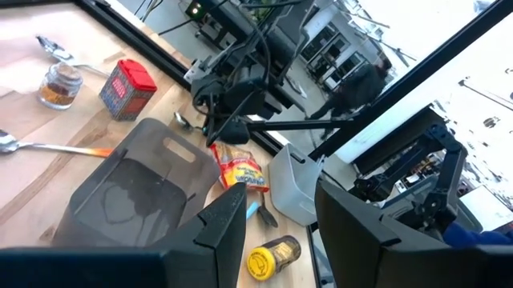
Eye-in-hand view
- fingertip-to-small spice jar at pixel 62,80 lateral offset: Left 275 mm.
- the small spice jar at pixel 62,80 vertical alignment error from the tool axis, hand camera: Up 21 mm.
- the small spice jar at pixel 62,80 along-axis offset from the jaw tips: 259 mm.
